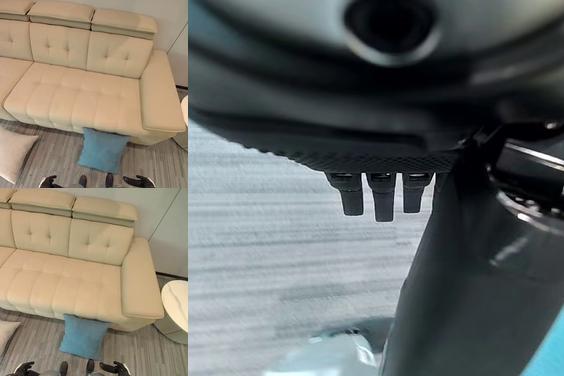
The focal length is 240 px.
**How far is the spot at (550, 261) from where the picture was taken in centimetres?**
5.3 cm.

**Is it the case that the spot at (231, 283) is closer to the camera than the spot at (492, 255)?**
No.

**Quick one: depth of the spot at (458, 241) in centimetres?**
6.5 cm.

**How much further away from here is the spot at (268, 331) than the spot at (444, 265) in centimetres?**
49.5 cm.

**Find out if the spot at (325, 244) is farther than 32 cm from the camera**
Yes.

